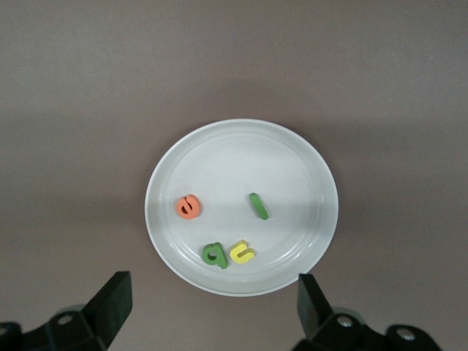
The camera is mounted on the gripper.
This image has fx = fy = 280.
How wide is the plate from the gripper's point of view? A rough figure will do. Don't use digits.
One hundred ninety-five millimetres.
